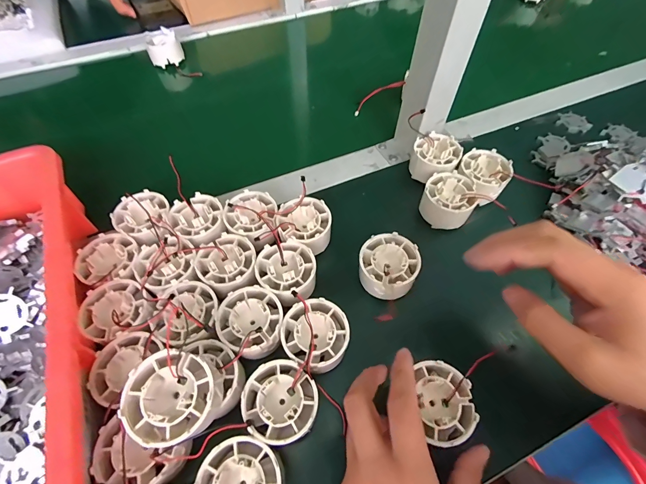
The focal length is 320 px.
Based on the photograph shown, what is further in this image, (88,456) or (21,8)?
(21,8)

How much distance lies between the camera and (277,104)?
76.5 centimetres

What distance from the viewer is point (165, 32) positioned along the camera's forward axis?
20.54 inches

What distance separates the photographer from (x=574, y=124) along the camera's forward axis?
17.11 inches

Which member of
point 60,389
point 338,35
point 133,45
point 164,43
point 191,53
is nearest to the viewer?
point 60,389

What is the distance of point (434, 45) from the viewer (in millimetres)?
302

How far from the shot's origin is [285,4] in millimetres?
628

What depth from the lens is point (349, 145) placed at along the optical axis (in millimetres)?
884

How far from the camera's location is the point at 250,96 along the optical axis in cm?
73.7

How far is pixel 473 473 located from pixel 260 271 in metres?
0.204

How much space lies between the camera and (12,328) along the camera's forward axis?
26.0 centimetres

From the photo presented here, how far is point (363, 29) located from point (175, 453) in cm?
89.1

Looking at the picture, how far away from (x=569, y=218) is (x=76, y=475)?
0.430 meters

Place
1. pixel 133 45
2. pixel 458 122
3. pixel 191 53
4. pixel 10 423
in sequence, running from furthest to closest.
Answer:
pixel 191 53 → pixel 133 45 → pixel 458 122 → pixel 10 423

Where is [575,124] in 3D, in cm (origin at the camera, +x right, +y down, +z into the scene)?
(34.2, -16.0, 43.4)

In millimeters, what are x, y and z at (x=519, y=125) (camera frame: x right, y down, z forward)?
(266, -158, 434)

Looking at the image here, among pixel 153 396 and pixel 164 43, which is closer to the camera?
pixel 153 396

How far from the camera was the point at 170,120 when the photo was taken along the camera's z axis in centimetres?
69.5

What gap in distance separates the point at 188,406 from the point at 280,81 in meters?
0.716

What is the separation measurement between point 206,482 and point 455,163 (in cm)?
34.8

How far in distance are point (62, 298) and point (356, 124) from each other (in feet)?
2.559

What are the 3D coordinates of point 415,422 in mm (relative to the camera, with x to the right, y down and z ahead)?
(52, 102, 181)

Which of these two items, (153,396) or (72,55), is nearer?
(153,396)
